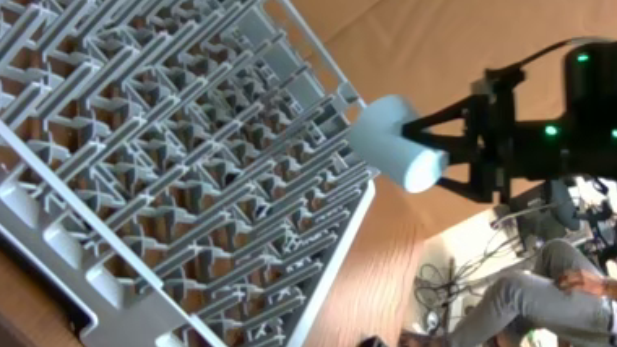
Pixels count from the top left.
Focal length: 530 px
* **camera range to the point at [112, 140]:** 20.4 in
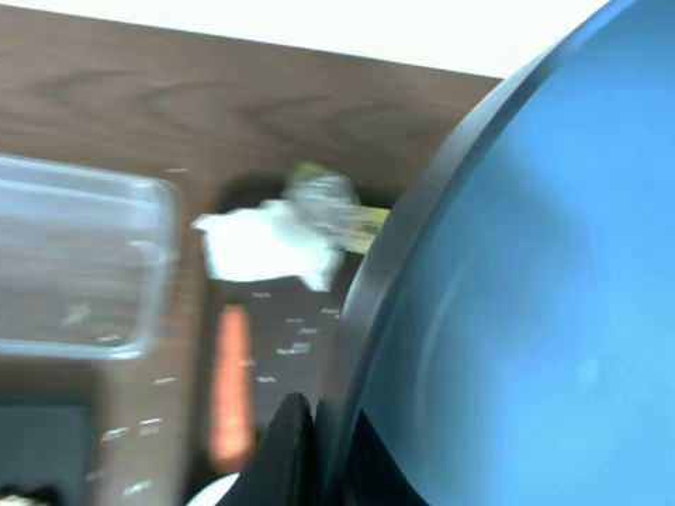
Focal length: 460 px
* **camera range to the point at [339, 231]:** 18.1 in
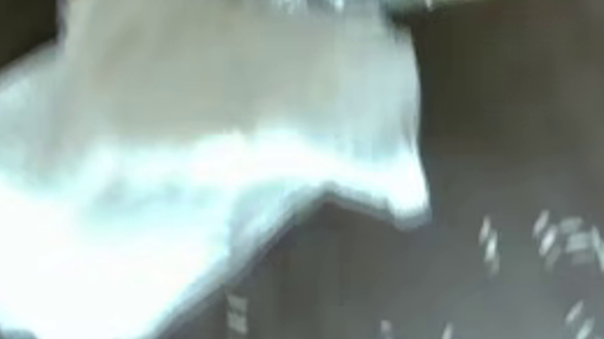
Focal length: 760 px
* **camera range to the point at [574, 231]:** 7.5 in
